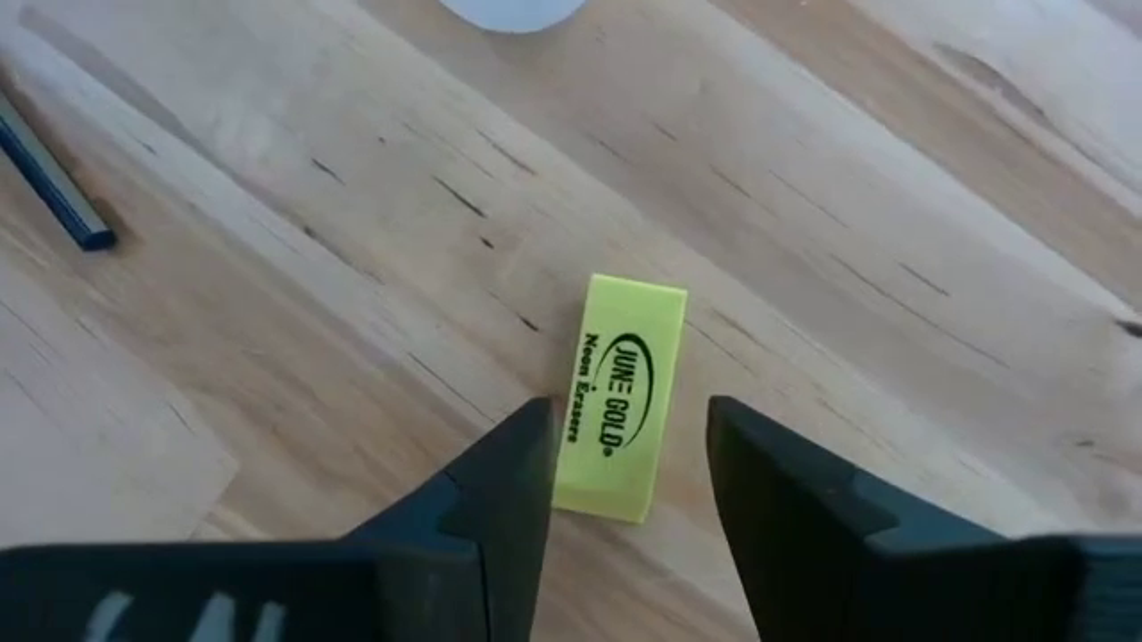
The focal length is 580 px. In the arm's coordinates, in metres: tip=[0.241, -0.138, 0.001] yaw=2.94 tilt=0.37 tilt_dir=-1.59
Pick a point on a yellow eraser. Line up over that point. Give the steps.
Yellow eraser: pixel (623, 378)
Spot straight below the gripper: (637, 415)
Gap right in the picture ≈ -0.002 m
Gap up in the picture ≈ 0.007 m
Picture right, in the arm's axes = (cos(yaw), sin(yaw)) = (cos(2.94), sin(2.94)) = (-0.980, 0.200)
Picture up, in the arm's axes = (-sin(yaw), cos(yaw)) = (-0.200, -0.980)
Move = gap right × picture right + gap up × picture up = -0.002 × (-0.980, 0.200) + 0.007 × (-0.200, -0.980) = (0.001, -0.007) m
Goal = tip + move = (0.241, -0.138) + (0.001, -0.007) = (0.242, -0.145) m
Length of the move = √(0.001² + (-0.007)²) = 0.007 m
Already lined up (within 0.02 m)? 0.007 < 0.02, so yes
